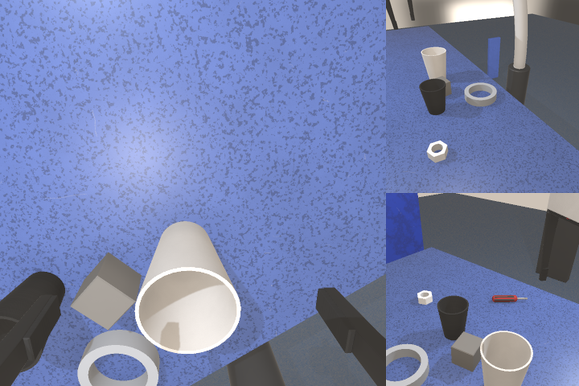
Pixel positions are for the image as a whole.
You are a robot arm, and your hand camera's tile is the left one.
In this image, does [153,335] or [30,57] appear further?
[30,57]

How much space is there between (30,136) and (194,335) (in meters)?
0.250

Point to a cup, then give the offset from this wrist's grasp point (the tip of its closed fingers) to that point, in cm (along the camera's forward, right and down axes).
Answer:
[187,296], offset (17.1, -0.4, 6.1)

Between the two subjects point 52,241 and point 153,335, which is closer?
point 153,335

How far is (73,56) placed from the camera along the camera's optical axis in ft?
0.856

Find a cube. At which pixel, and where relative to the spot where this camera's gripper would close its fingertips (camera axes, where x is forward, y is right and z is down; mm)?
[108, 292], offset (169, -85, 57)

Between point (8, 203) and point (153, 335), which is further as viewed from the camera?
point (8, 203)

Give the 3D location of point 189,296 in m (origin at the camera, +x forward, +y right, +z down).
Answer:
(0.287, -0.004, 0.106)

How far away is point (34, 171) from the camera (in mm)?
292

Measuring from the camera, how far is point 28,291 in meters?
0.288

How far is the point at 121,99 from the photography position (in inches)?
10.83

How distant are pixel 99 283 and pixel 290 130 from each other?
25.0cm

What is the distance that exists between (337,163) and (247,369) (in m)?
0.363

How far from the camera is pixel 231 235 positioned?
0.327 metres

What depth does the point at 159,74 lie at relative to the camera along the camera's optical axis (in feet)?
0.885

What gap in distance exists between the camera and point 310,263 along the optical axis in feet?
1.129

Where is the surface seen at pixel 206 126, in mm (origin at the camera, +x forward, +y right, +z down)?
(287, 13, -69)

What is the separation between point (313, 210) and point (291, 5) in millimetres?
206

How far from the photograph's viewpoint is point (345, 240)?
337 millimetres
